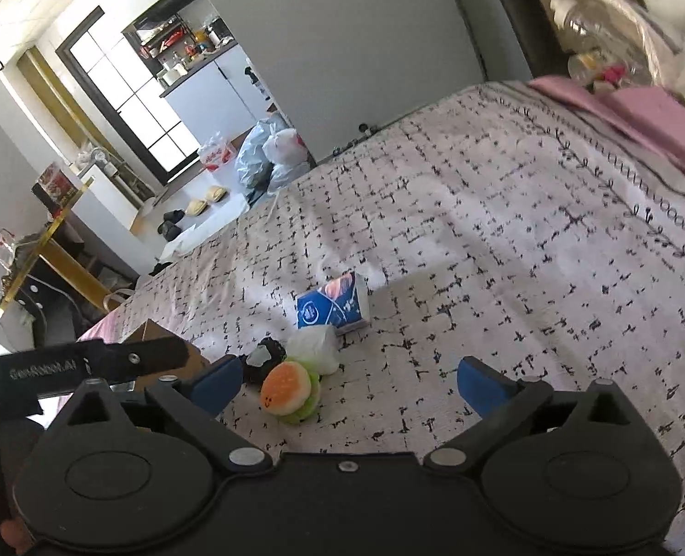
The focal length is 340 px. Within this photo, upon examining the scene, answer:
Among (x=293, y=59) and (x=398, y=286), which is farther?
(x=293, y=59)

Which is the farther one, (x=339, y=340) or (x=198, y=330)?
(x=198, y=330)

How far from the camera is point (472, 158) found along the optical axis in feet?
1.28

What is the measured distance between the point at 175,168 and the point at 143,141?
1.482 feet

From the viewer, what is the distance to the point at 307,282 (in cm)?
40.5

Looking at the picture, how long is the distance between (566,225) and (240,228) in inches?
19.55

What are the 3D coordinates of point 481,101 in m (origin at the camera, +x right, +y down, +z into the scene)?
(0.216, -0.277, 0.453)

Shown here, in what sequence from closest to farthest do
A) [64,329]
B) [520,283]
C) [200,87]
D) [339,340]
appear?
[520,283] → [339,340] → [64,329] → [200,87]

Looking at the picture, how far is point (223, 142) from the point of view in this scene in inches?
92.97

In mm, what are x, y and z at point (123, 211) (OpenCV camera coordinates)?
(-1946, -589, 2558)

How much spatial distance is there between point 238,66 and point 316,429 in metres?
2.62

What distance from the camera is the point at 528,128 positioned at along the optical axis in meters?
0.35

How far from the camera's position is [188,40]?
7.032 ft

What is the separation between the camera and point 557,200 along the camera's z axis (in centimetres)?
28.8

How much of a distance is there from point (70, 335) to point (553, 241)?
1.54 metres

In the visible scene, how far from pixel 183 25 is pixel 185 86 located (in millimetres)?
685

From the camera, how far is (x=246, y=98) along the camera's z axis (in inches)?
90.54

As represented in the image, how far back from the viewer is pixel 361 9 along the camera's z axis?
3.574 feet

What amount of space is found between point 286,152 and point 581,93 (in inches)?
52.25

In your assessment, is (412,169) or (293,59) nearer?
(412,169)

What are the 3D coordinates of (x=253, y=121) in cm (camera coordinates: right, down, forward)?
(-70.3, -123.3, 244.0)

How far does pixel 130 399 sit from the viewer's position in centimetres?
7.3

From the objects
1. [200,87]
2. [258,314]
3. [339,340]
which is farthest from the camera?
[200,87]
